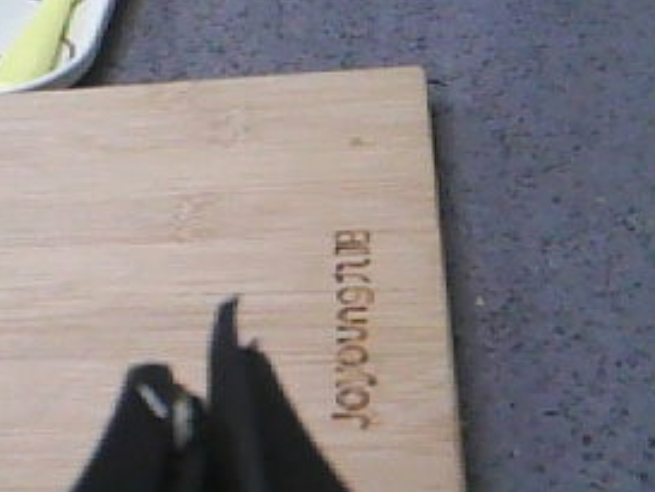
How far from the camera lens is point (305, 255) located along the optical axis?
32.7 centimetres

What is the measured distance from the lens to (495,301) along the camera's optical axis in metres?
0.33

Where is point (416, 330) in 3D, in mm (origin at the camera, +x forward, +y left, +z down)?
(303, -22, 21)

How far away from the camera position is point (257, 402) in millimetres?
103

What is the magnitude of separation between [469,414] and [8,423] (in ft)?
0.37

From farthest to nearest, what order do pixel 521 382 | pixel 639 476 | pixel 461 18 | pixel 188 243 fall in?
pixel 461 18
pixel 188 243
pixel 521 382
pixel 639 476

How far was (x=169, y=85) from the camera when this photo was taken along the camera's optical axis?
398 millimetres

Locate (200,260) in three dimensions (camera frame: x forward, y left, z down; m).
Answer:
(0.329, 0.035, 0.004)

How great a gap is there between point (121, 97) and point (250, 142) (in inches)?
2.21

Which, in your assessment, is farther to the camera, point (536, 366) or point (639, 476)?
point (536, 366)

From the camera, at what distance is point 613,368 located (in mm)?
314

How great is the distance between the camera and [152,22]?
1.533ft

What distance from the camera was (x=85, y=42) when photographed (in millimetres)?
434

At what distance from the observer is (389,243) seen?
32.9 cm

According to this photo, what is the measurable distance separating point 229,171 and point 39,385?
0.312 feet

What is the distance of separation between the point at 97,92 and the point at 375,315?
0.482 feet

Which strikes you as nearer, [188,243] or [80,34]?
[188,243]

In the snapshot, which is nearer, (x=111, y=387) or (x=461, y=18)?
(x=111, y=387)

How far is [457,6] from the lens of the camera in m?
0.46

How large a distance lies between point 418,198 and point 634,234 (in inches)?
2.43

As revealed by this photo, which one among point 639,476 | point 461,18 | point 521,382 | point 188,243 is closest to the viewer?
point 639,476

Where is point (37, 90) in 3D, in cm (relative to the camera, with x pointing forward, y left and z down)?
(41.1, 10.3, -5.5)

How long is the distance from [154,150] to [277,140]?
3.9 cm
